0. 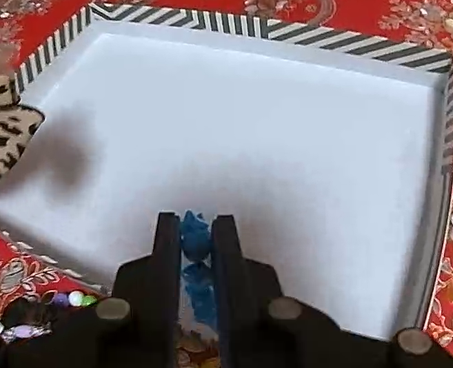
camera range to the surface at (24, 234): 0.265 m
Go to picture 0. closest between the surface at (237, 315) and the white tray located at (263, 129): the surface at (237, 315)
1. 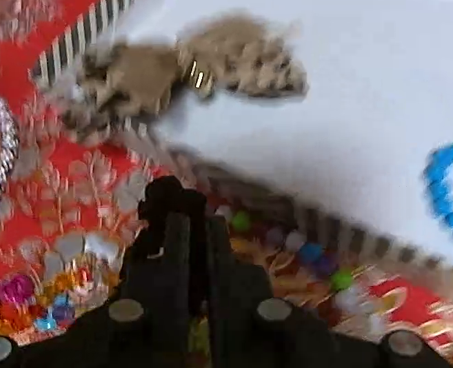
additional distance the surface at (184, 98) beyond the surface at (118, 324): 0.172 m
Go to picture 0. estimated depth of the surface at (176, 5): 0.405 m
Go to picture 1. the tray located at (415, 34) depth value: 0.241 m
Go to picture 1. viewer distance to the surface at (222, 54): 0.219 m
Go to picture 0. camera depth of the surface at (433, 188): 0.233 m
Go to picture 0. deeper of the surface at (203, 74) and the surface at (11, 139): the surface at (203, 74)
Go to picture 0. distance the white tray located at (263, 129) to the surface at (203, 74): 0.078 m
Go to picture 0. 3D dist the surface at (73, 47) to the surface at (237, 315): 0.352 m
